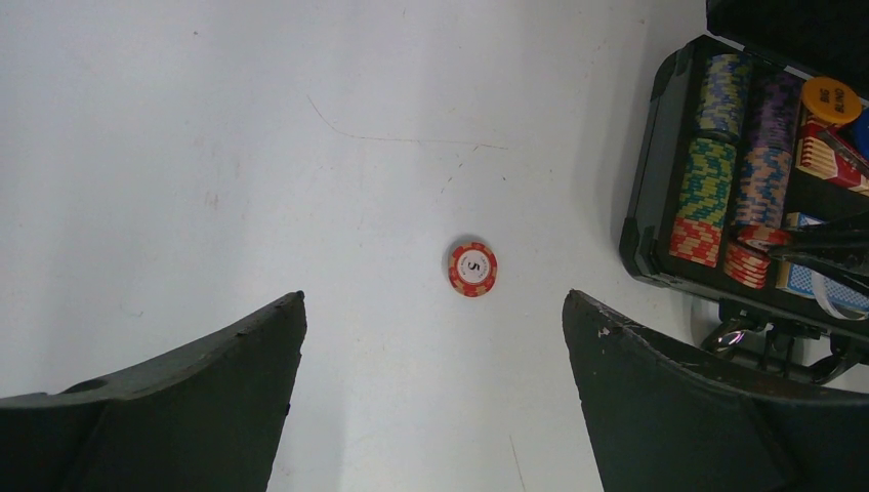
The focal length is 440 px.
Q: the depth at the red-white chip @ [471, 256] (cm)?
A: 35.6 centimeters
Q: Do you know how wide the red-white chip @ [471, 256] is (cm)?
A: 3.9 centimeters
